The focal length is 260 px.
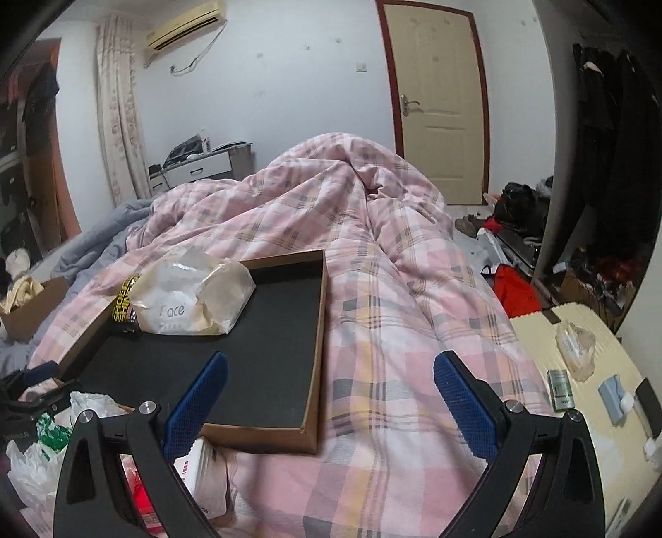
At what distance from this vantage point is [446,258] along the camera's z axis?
1.130 ft

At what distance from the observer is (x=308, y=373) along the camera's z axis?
0.585 ft

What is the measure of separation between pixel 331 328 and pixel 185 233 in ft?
1.281

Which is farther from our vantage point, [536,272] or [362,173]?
[536,272]

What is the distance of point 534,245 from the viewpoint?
2.794 ft

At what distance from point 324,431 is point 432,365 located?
88 mm

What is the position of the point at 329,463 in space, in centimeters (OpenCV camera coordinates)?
(0.1, 9.1, 10.7)

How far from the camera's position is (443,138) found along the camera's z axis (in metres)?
1.741

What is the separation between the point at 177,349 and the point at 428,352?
0.232 metres

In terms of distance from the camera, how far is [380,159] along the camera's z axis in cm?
58.6

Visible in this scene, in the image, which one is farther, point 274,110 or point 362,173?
point 274,110

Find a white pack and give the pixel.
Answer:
(202, 476)

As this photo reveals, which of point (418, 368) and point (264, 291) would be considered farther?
point (264, 291)

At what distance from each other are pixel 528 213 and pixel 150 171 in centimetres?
262.0

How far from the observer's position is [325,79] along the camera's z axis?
156.0 centimetres

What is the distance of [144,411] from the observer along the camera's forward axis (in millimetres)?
61

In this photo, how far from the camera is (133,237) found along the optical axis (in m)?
0.598

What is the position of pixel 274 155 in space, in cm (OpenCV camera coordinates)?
(-45.6, -108.5, 194.3)
